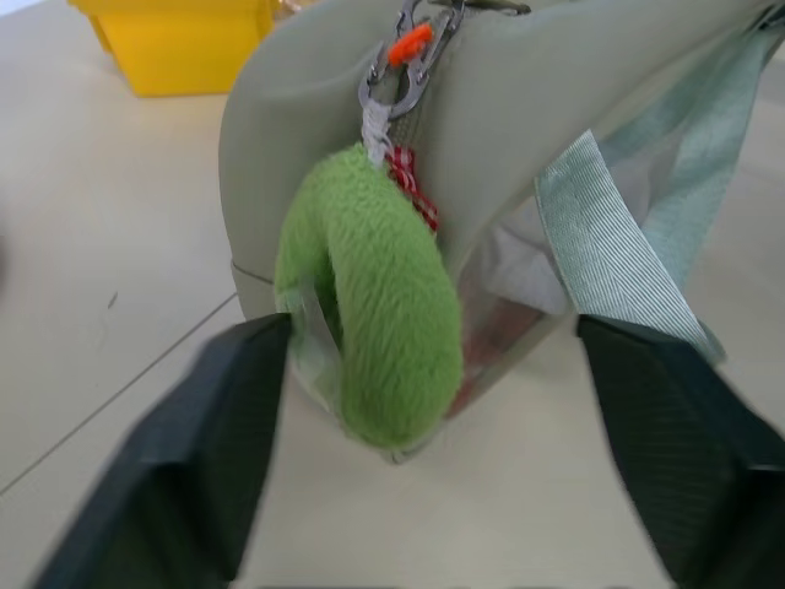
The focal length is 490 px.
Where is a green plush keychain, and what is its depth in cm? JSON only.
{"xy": [356, 239], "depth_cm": 8.7}
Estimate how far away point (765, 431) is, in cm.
6.3
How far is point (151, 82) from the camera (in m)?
0.34
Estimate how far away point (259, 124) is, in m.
0.12
